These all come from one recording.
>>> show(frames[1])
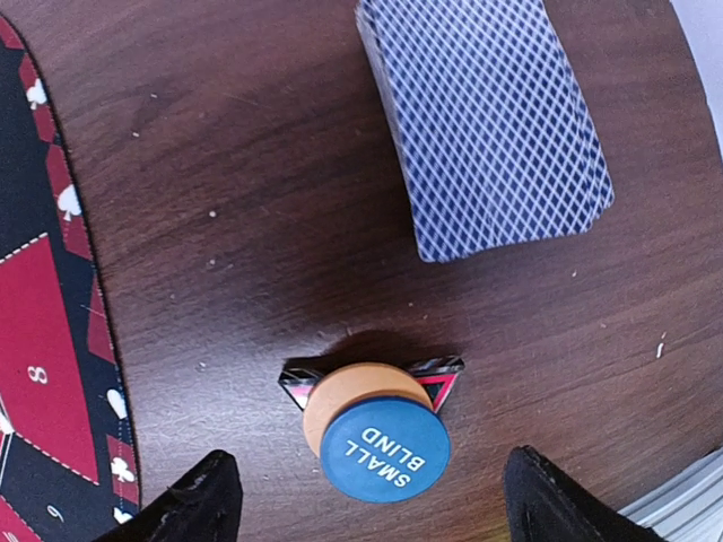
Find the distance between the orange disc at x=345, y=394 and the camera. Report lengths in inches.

5.1 inches

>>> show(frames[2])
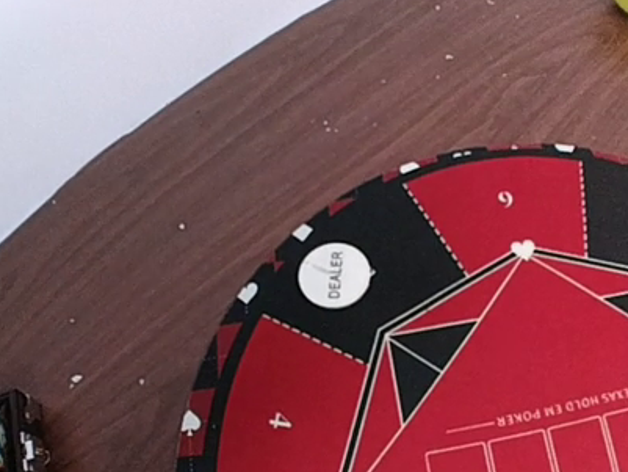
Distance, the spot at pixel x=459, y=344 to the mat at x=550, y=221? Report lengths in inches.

4.6 inches

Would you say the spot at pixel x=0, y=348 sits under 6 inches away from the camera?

Nope

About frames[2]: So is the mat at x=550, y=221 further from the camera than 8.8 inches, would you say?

Yep

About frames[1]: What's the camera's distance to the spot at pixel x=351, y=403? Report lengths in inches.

5.0 inches

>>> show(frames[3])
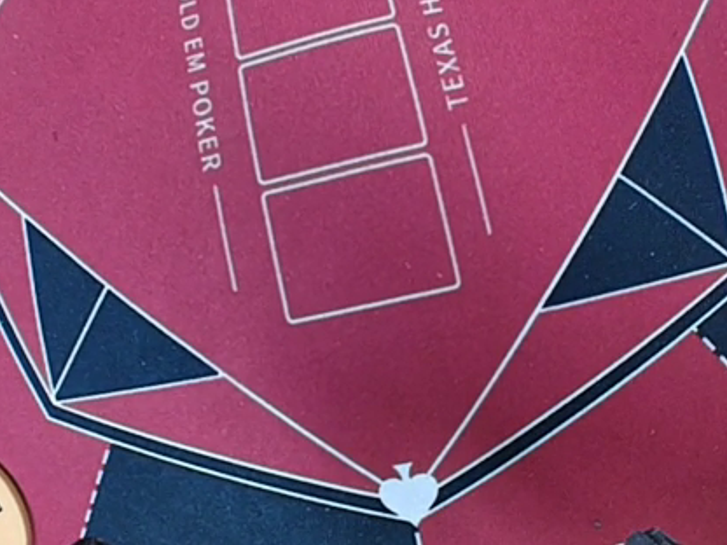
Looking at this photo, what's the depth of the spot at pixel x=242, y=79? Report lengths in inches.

6.1 inches

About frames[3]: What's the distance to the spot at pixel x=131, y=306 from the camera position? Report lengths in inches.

6.3 inches

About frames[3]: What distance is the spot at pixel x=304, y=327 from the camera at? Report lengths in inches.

6.0 inches

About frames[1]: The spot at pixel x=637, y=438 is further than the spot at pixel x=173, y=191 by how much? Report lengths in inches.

0.9 inches

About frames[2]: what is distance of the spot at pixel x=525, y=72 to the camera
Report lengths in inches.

17.2 inches

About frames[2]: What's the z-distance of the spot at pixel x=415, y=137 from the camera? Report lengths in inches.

16.1 inches

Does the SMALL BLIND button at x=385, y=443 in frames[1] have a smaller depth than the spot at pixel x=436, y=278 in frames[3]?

Yep

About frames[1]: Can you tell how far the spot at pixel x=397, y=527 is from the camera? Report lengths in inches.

6.1 inches

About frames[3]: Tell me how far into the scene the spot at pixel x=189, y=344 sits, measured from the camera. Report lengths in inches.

6.2 inches

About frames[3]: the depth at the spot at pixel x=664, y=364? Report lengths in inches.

5.5 inches

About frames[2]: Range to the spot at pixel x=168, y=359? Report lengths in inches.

13.3 inches

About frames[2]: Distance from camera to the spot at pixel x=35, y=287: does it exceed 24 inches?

Nope

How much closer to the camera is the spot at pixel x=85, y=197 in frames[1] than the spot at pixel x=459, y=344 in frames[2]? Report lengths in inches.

7.1 inches

